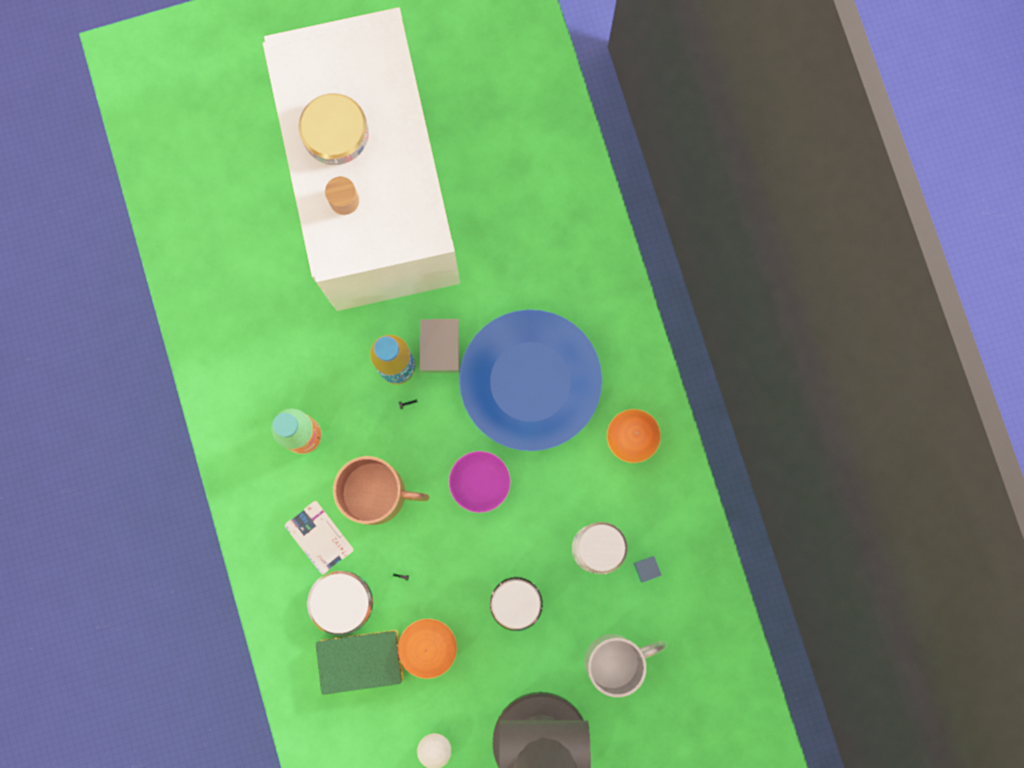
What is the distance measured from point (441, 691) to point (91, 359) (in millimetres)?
1145

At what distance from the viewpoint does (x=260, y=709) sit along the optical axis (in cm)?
248.8

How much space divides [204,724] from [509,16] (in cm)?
140.4

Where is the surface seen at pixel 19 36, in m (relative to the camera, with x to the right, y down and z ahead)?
(-0.975, -0.688, 2.657)

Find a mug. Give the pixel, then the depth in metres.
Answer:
(371, 491), 1.834 metres

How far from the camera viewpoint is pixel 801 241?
172.8 cm

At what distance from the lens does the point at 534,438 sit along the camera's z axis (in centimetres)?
183.1

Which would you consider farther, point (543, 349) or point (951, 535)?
point (543, 349)

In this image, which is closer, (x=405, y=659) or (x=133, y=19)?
(x=405, y=659)

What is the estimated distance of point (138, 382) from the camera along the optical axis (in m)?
2.568

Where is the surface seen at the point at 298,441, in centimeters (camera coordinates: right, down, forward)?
(-27.5, 7.4, 172.7)

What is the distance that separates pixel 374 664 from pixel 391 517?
195mm

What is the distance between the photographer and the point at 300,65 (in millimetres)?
1710

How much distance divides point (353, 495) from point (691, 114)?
0.816 m

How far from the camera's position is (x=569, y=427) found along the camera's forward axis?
1.831 metres

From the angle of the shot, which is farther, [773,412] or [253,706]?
[253,706]

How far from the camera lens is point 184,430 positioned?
100.61 inches

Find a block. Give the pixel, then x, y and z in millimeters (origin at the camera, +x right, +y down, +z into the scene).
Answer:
[439,345], at (-99, -53, 1835)

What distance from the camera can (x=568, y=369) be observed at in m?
1.856
